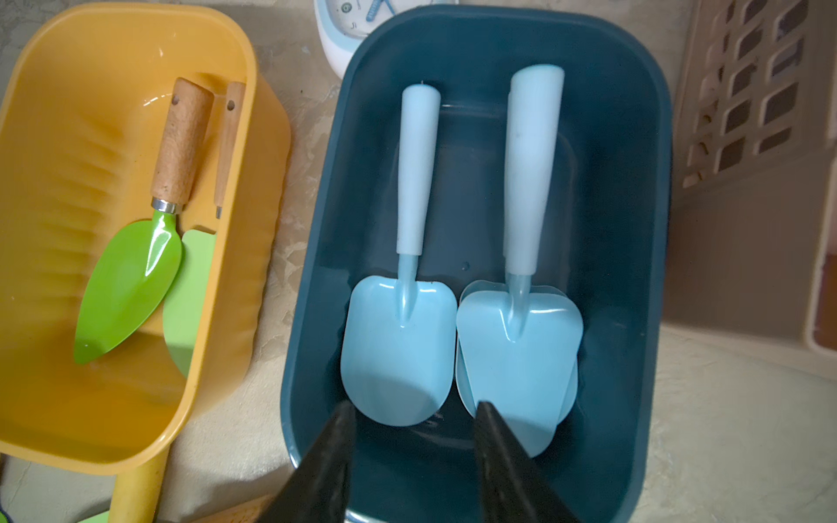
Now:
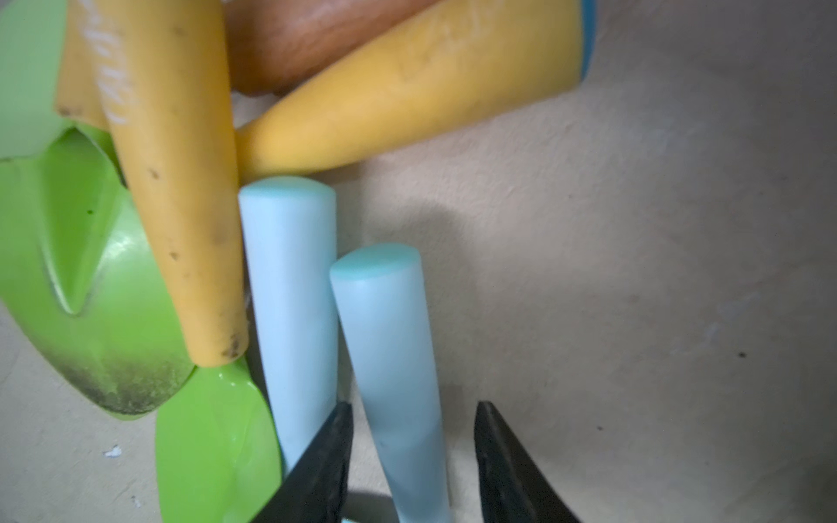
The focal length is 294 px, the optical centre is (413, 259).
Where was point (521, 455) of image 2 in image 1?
on the gripper
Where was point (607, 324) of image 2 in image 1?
out of view
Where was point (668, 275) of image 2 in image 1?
out of view
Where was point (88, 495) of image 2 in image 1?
out of view
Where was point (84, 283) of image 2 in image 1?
out of view
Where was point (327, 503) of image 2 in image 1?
on the gripper
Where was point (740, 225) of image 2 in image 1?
out of view
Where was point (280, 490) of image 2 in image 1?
on the gripper
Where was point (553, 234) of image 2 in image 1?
out of view
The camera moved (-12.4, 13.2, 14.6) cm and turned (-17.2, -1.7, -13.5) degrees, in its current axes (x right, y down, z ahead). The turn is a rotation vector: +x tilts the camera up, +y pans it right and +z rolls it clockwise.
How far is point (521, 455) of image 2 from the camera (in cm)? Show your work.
In image 1: it moves with the camera, so can't triangulate
Depth ≈ 7.5 cm
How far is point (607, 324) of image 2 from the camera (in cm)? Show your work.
In image 1: out of view, so can't triangulate
Depth ≈ 9.8 cm
